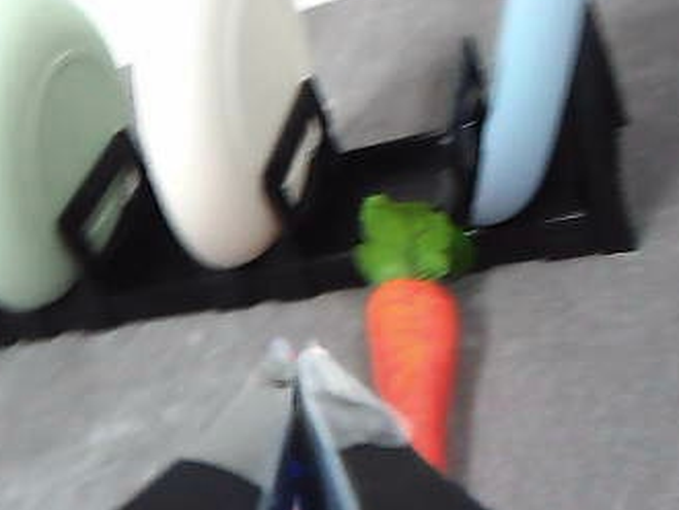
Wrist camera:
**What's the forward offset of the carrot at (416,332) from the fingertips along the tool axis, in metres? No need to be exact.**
0.23

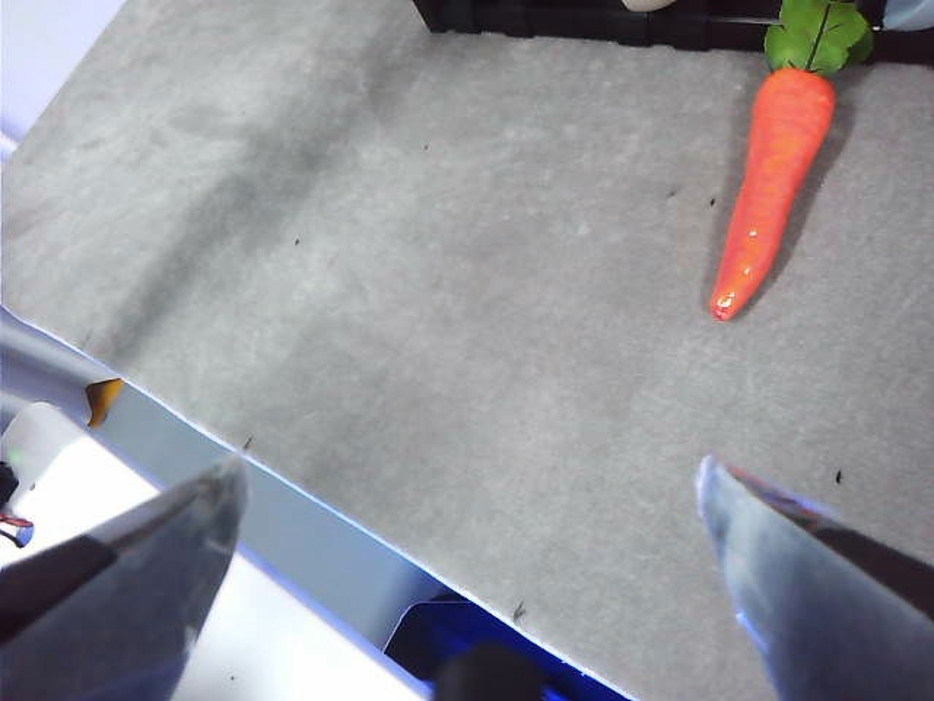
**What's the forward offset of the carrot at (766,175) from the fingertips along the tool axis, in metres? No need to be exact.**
0.23

